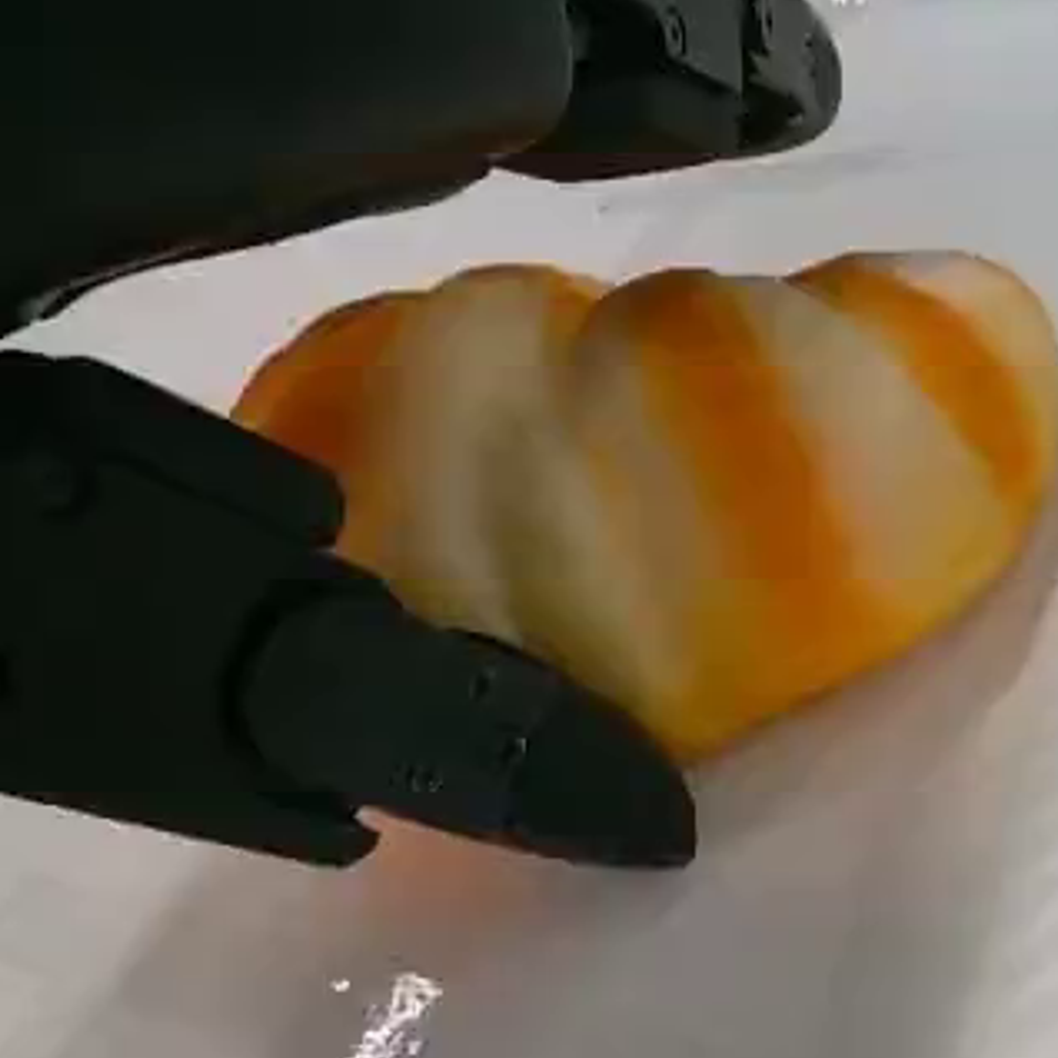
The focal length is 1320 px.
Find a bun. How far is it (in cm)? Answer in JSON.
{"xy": [710, 477], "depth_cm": 13.5}
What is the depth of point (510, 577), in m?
0.131
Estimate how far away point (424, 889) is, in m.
0.147
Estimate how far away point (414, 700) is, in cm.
10.4
